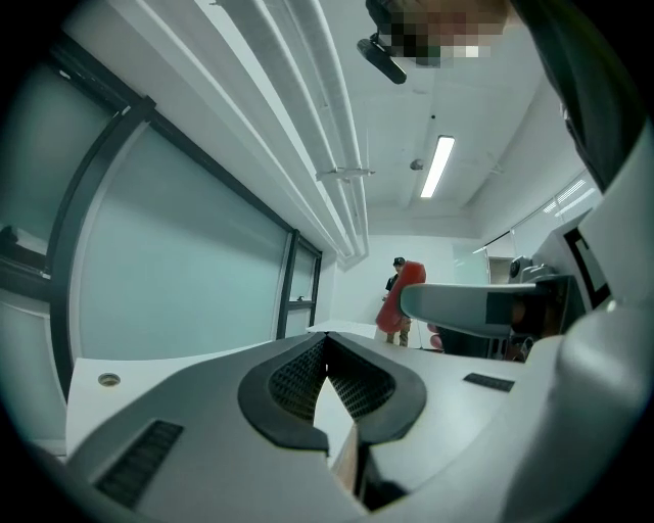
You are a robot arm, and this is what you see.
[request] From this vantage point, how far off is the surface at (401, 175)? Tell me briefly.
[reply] About 248 centimeters.
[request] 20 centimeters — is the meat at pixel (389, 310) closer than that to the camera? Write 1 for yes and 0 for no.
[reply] 1
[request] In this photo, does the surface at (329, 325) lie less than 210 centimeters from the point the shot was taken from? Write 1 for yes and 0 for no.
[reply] 1
